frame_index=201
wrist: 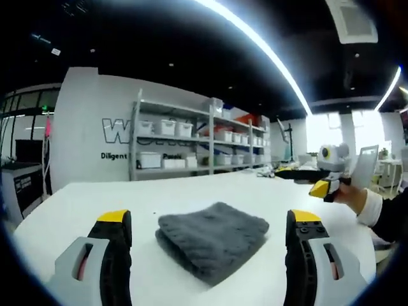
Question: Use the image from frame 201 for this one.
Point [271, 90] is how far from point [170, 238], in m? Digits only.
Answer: 4.72

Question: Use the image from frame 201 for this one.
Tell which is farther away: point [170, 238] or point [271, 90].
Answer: point [271, 90]

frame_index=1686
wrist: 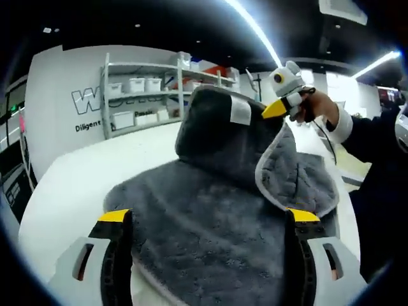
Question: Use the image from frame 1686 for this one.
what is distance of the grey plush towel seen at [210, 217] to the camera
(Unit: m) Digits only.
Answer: 0.14

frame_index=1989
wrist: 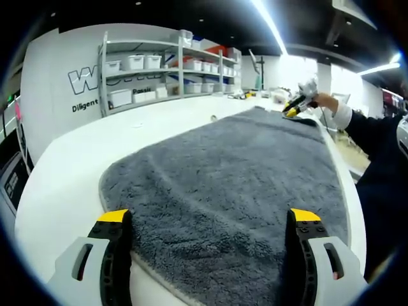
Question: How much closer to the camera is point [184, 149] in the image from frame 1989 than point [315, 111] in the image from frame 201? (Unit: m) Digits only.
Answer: 4.06

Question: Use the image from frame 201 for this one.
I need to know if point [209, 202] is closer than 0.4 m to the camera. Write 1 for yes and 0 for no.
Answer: 0

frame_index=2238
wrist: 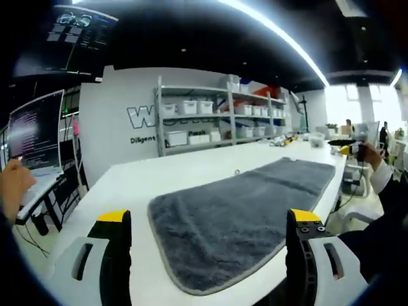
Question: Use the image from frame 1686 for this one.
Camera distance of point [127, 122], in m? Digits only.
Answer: 2.04

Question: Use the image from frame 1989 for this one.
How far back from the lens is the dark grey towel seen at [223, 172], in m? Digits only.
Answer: 0.17

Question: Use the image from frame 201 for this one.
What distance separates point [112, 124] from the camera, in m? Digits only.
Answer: 2.14

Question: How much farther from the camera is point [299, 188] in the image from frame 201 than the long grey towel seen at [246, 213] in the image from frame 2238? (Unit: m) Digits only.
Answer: 0.39

